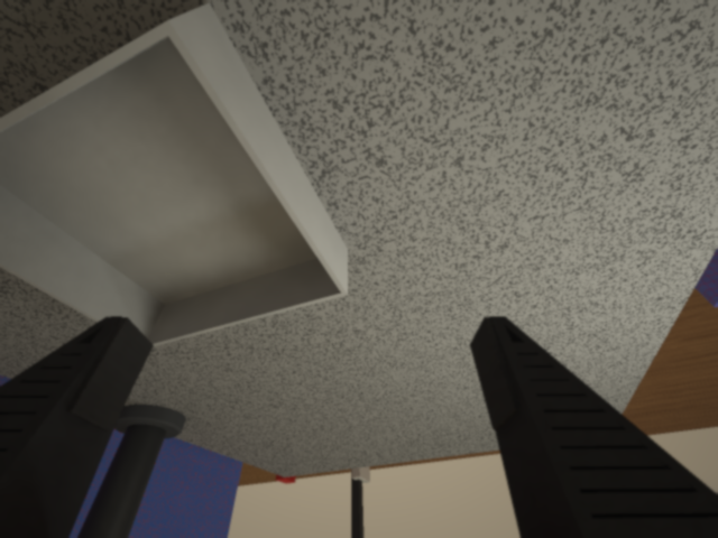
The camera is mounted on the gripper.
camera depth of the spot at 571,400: 0.077 metres
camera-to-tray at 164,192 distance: 0.195 metres
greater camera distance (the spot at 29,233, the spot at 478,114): The spot at 29,233
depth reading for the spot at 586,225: 0.227 metres
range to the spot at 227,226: 0.215 metres
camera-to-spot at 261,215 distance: 0.209 metres
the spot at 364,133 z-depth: 0.175 metres
